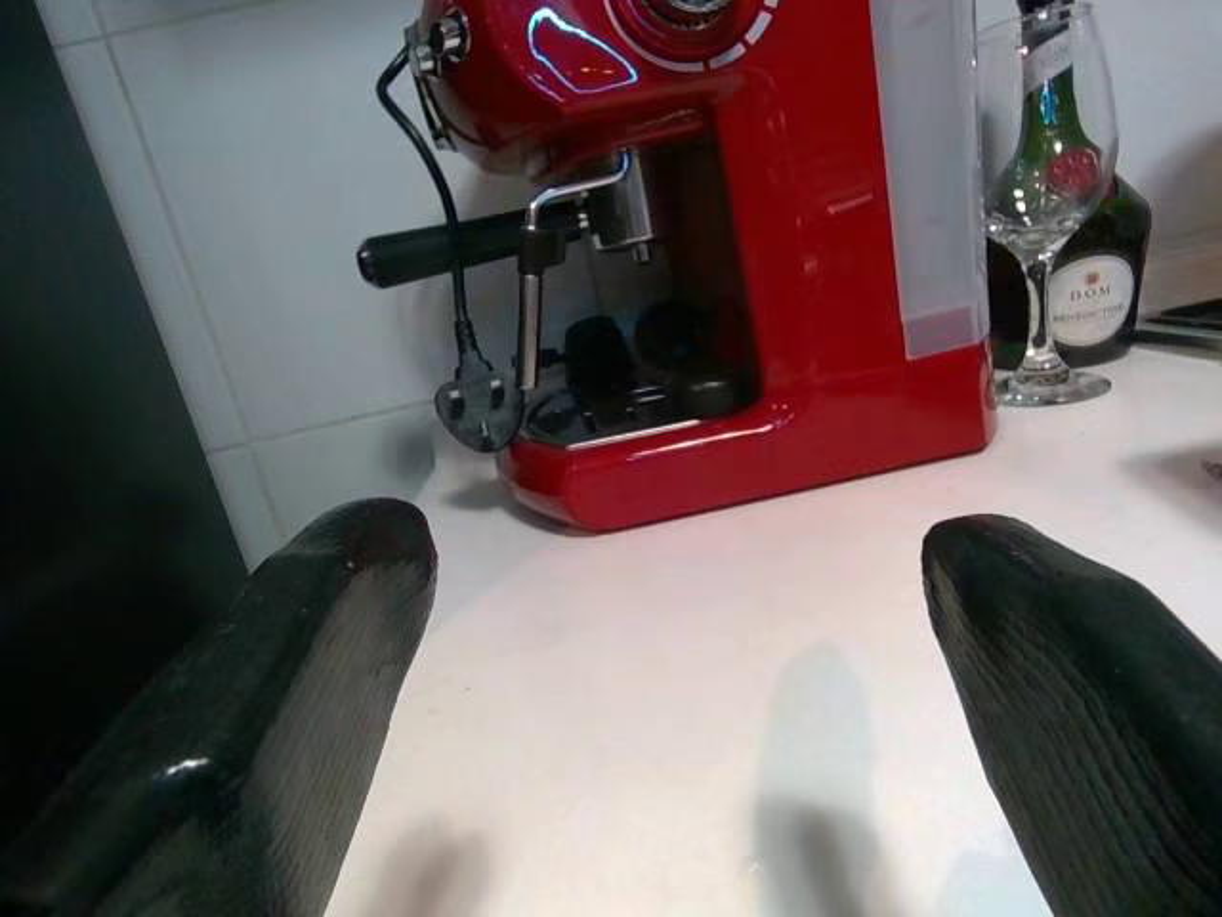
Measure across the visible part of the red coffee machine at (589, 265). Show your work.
Actual size: about 31.6 cm
Edges: (361, 265), (982, 265)
Apparent size = 982 - 361 = 621 px
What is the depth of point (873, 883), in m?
0.154
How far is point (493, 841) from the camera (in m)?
0.187
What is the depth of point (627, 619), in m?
0.285
